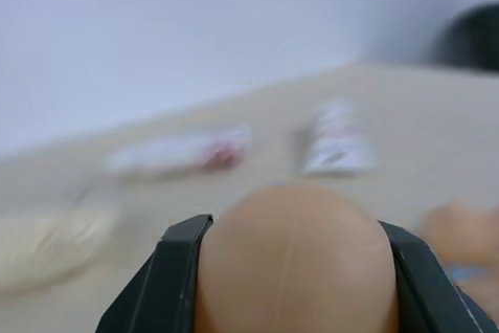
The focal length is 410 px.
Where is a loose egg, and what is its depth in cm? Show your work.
Position in the image: (293, 311)
Edge pixels: (196, 319), (395, 319)
Span in pixels = 395 - 196 = 199 px
Physical span ≈ 3.4 cm
Depth = focal length * physical span / span in pixels = 410 * 3.4 / 199 = 7.0 cm
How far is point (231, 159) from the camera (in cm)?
43.8
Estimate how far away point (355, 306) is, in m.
0.07
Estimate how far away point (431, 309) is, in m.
0.06
